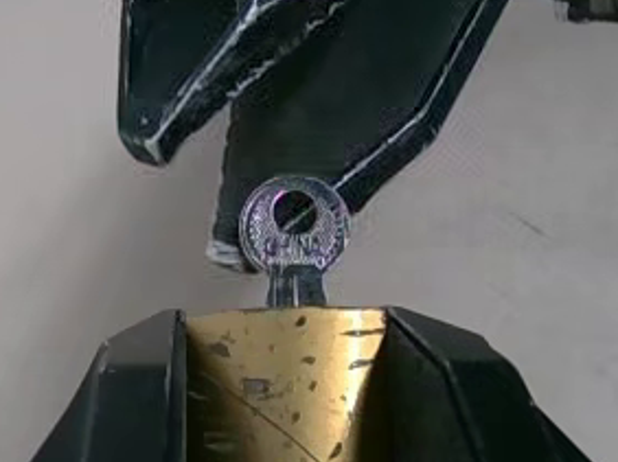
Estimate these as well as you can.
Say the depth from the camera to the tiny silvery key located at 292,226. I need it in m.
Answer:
0.113 metres.
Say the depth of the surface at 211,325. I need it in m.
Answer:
0.097 metres.
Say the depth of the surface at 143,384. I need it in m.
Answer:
0.079 metres.
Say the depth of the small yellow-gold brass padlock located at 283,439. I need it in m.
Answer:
0.094 metres.
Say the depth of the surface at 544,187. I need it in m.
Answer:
0.311 metres.
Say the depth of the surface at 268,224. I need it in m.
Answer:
0.111 metres.
